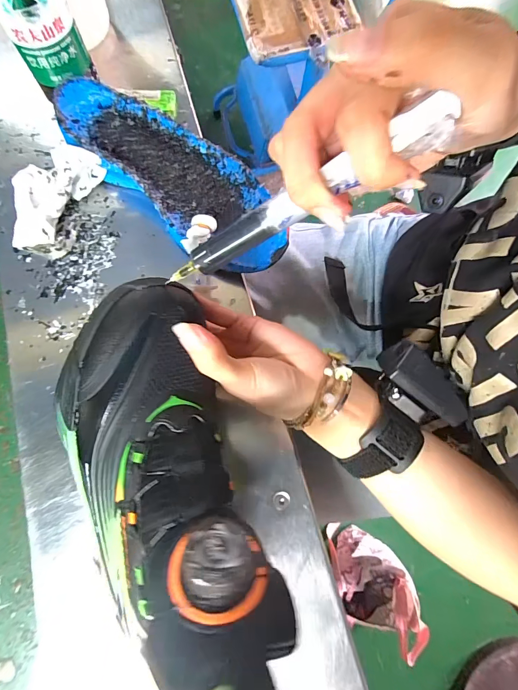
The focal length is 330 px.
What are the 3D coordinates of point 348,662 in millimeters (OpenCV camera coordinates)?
(66, 245, 278)

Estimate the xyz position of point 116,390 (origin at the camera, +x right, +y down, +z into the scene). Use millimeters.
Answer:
(-82, 25, 186)

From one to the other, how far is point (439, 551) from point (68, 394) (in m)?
0.278

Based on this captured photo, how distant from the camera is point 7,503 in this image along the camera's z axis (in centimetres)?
30.0

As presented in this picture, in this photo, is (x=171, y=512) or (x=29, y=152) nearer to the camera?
(x=171, y=512)

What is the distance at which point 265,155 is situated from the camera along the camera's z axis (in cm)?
106.2

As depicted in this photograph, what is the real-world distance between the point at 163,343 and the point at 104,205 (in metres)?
0.229

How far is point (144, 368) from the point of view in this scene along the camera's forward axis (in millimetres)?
189

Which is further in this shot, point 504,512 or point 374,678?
point 374,678

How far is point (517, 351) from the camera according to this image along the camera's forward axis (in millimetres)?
218

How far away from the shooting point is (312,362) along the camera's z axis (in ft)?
0.799

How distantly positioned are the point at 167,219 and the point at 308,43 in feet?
2.487

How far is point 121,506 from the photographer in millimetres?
179

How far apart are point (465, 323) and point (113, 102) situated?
0.388m

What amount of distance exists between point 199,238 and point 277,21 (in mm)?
814

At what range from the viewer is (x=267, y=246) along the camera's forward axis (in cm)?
31.9

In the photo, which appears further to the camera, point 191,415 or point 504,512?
point 504,512

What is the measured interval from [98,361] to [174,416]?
2.15 inches

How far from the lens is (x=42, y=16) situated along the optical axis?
262 millimetres

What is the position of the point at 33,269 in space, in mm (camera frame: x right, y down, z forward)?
(-228, -77, 316)

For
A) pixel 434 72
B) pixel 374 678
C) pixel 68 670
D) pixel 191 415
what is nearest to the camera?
pixel 434 72

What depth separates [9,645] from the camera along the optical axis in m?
0.282

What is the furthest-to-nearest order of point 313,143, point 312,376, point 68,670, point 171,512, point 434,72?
point 68,670
point 312,376
point 171,512
point 313,143
point 434,72
